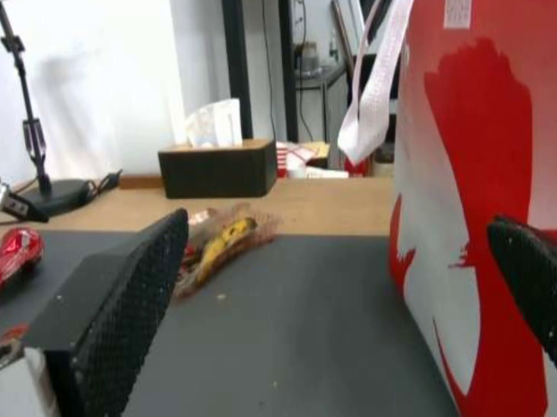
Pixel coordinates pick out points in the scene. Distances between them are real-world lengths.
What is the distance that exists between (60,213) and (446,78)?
31.76 inches

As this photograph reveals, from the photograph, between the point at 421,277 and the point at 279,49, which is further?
the point at 279,49

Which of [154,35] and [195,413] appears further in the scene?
[154,35]

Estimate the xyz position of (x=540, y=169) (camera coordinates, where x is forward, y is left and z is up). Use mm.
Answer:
(150, -114, 13)

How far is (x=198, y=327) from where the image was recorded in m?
0.42

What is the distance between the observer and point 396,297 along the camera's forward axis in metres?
0.42

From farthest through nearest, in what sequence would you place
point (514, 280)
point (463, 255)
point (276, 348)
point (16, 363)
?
point (276, 348)
point (463, 255)
point (514, 280)
point (16, 363)

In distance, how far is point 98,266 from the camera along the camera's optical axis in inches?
3.77

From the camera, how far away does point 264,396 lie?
33.2 centimetres

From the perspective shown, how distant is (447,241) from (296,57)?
1.73 m

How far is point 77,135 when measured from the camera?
3.184 feet

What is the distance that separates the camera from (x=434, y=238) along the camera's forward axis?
0.27 m

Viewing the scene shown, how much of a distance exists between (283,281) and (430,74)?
0.29 metres

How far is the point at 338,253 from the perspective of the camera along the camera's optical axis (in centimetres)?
52.3

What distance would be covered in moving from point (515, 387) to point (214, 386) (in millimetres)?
253

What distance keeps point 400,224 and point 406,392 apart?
12.5 centimetres

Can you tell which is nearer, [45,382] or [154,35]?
[45,382]

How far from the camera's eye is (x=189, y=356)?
0.39 meters

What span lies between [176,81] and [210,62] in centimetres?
15.1

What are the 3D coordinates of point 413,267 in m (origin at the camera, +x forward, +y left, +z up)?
(0.326, -0.123, -0.040)

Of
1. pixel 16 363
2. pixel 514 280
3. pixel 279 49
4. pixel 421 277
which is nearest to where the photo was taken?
pixel 16 363

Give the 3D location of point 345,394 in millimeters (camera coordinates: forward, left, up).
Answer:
(320, -59, -123)

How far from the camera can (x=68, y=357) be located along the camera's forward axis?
0.243 ft
